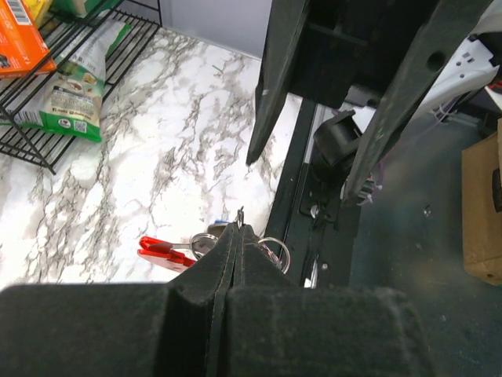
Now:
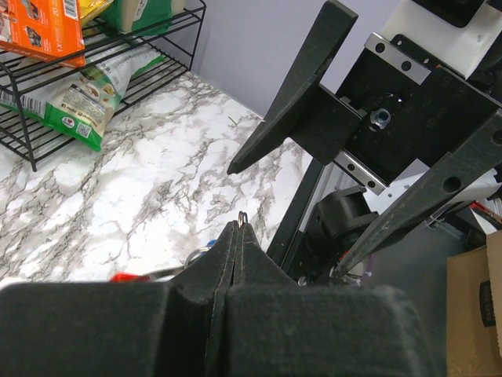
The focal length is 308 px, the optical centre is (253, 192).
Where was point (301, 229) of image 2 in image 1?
[306, 161]
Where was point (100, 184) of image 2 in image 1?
[112, 169]
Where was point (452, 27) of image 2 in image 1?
out of view
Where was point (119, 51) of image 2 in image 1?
[84, 36]
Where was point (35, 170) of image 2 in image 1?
[54, 173]
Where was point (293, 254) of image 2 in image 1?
[302, 187]
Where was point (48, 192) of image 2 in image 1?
[71, 189]
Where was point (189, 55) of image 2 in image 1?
[155, 10]
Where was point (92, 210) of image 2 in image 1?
[113, 195]
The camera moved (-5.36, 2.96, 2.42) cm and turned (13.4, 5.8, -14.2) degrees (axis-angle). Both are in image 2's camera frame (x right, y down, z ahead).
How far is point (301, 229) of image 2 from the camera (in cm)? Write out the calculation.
In image 1: (306, 161)
Lens distortion: small
With the camera's turn undone = (306, 161) rotated by (-13.4, -5.8, 14.2) degrees = (272, 243)
Disparity in x = 272 - 301 = -29 px
Pixels from centre = 272 - 253 = 19 px
Depth = (focal length * move right - pixels from centre * move ahead) / disparity = (308 * (-5.36) - 19 * 2.42) / (-29) = (-1650.88 - 45.98) / (-29) = -1696.86 / (-29) = 58.5 cm
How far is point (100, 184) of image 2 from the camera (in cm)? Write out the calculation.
In image 1: (112, 169)
Lens distortion: small
With the camera's turn undone = (112, 169) rotated by (-13.4, -5.8, 14.2) degrees = (75, 202)
Disparity in x = 75 - 100 = -25 px
Pixels from centre = 75 - 253 = -178 px
Depth = (focal length * move right - pixels from centre * move ahead) / disparity = (308 * (-5.36) - (-178) * 2.42) / (-25) = (-1650.88 - (-430.76)) / (-25) = -1220.12 / (-25) = 48.8 cm
